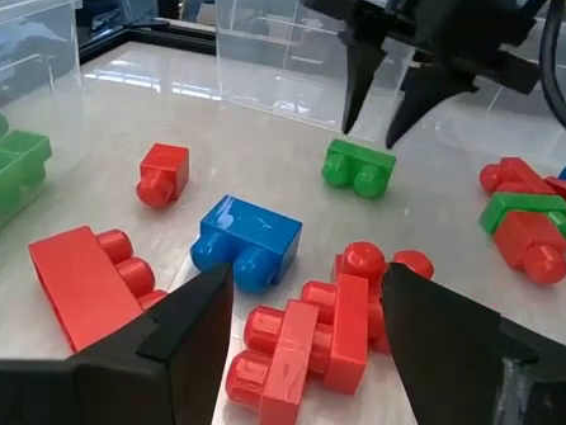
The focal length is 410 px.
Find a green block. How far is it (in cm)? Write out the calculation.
Location: (358, 166)
Edges: (326, 158), (388, 179)
Size in the image = √((388 - 326)² + (179 - 158)²) = 65 px
Physical size ≈ 6.0 cm
Distance = focal length · physical size / size in the image = 410 · 6.0 / 65 = 37.8 cm
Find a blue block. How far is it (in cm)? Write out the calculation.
Location: (248, 236)
Edges: (201, 228), (289, 262)
Size in the image = √((289 - 201)² + (262 - 228)²) = 94 px
Physical size ≈ 6.7 cm
Distance = focal length · physical size / size in the image = 410 · 6.7 / 94 = 29.2 cm
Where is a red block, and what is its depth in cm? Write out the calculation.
Location: (166, 164)
Edges: (141, 172), (186, 180)
Size in the image = √((186 - 141)² + (180 - 172)²) = 46 px
Physical size ≈ 3.9 cm
Distance = focal length · physical size / size in the image = 410 · 3.9 / 46 = 34.8 cm
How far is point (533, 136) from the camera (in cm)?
47.0
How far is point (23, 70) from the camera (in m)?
0.283
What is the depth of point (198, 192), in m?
0.372
